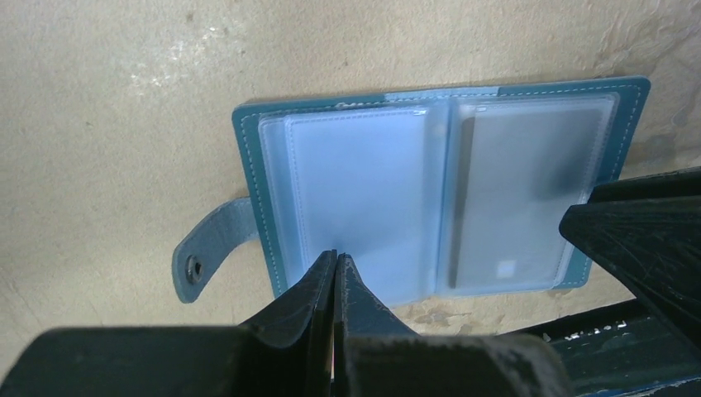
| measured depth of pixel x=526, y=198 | 0.152 m |
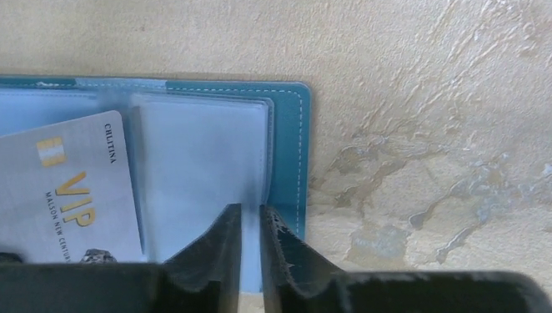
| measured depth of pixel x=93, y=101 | 0.149 m |
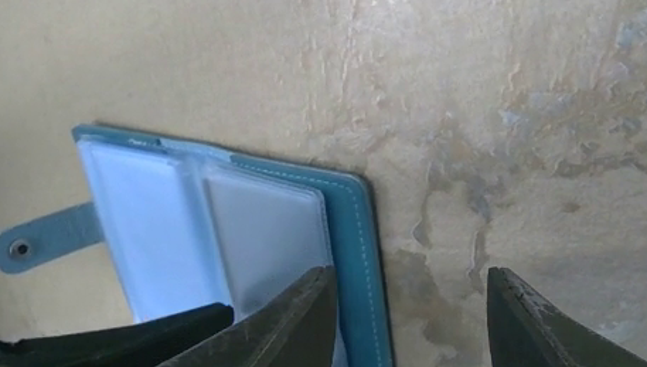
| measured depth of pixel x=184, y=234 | 0.262 m |
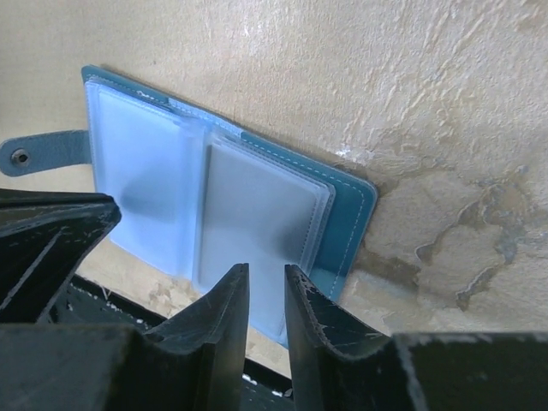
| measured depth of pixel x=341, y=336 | 0.077 m |
